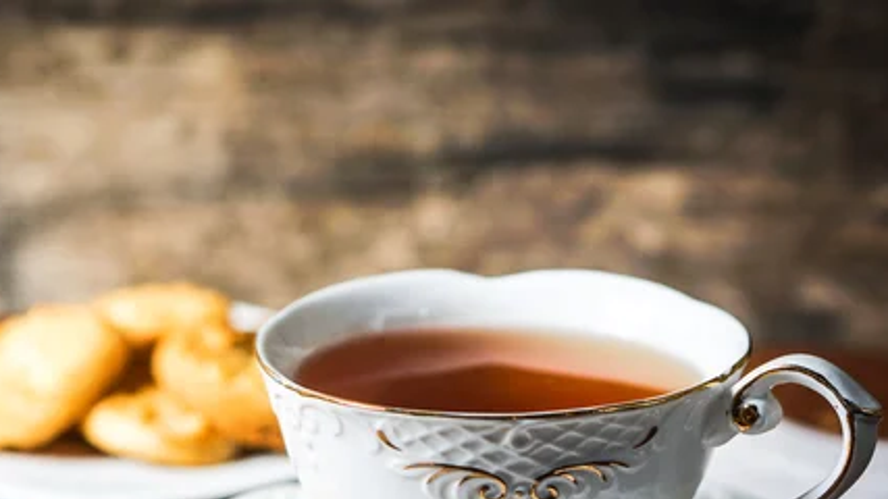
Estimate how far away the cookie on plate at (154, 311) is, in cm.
65.0
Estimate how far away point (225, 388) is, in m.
0.60
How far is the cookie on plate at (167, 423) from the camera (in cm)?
59.9
